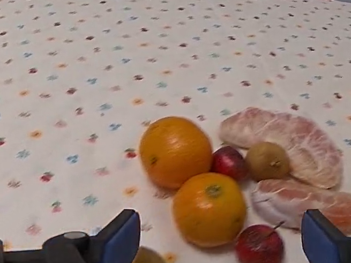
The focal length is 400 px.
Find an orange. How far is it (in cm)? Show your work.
Pixel: (208, 210)
Edges: (203, 172), (214, 249)
Size in the image = sqrt((214 - 203)^2 + (249 - 172)^2) = 78 px
True size: about 4.0 cm
Distance from the camera = focal length * true size / size in the image = 400 * 4.0 / 78 = 20.5 cm
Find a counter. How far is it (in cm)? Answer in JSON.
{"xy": [13, 87], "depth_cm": 27.9}
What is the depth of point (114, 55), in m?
0.338
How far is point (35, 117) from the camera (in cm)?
25.8
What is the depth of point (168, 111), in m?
0.291
